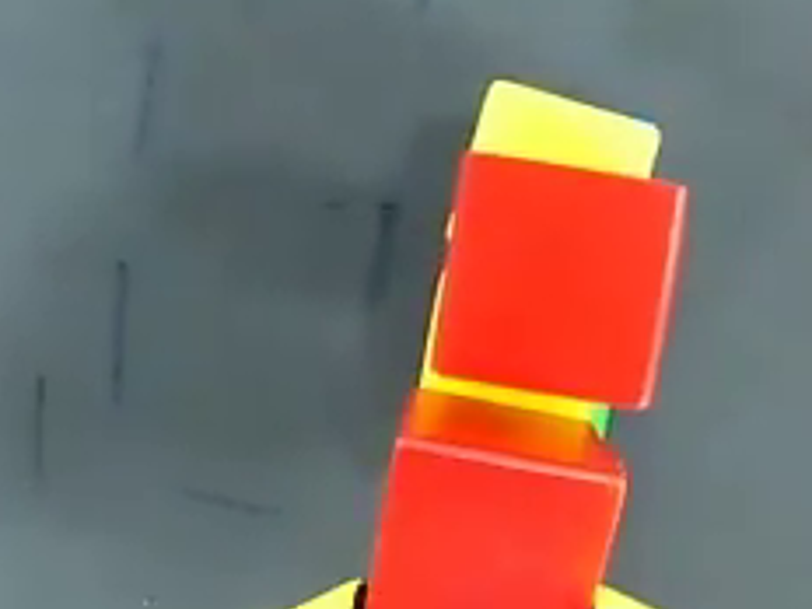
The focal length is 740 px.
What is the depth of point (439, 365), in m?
0.10
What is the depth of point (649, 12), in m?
0.20
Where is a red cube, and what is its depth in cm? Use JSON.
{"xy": [502, 498], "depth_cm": 9.2}
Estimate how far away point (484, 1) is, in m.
0.20
